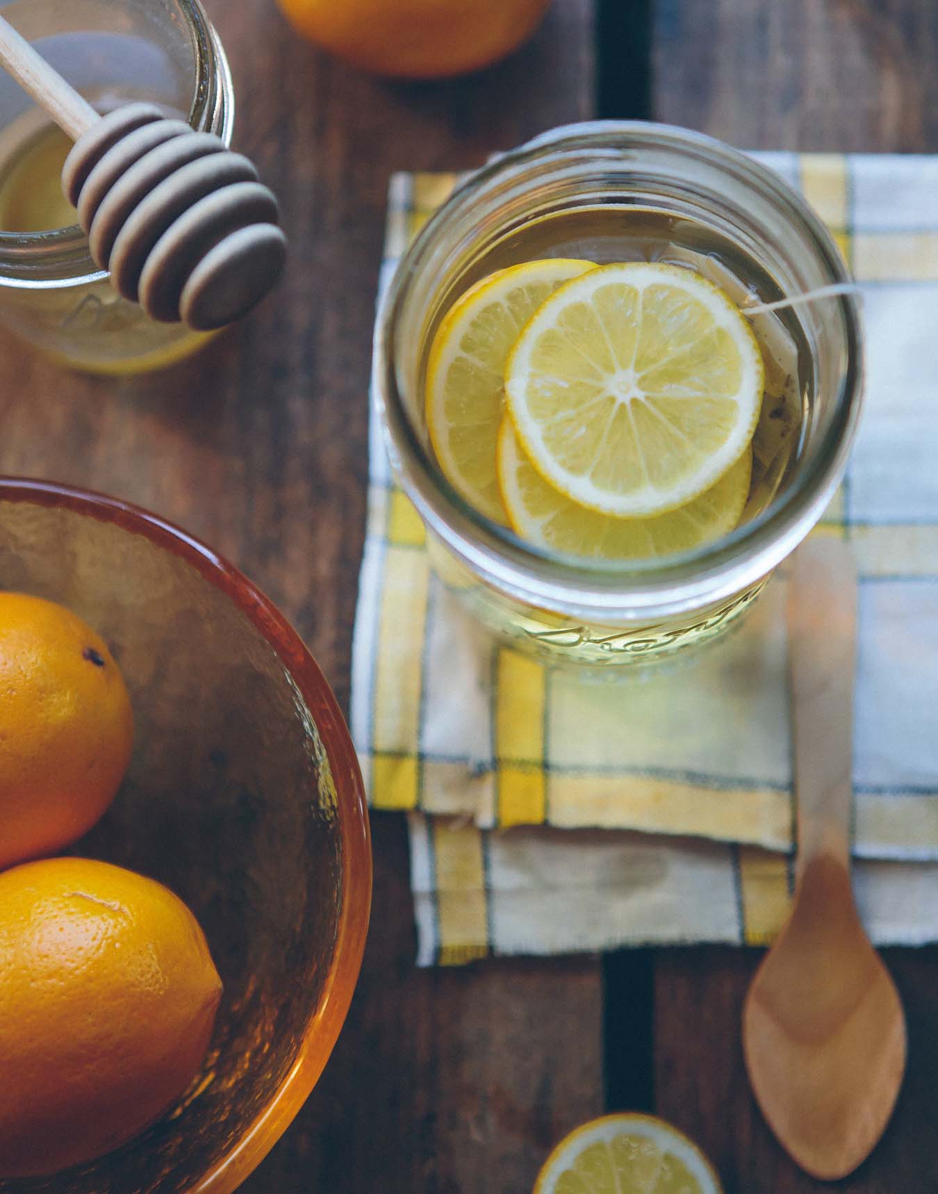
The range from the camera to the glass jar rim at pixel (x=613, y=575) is 26.3 centimeters.
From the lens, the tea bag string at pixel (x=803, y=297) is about 28.1 centimeters away.
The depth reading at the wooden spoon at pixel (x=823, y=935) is 34.1 centimeters.
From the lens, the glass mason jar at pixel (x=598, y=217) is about 31.0 centimeters away.
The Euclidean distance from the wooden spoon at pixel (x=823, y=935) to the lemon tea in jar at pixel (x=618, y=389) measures 12.7 centimeters.
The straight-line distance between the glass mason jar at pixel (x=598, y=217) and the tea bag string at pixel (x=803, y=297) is 4.8 centimeters.
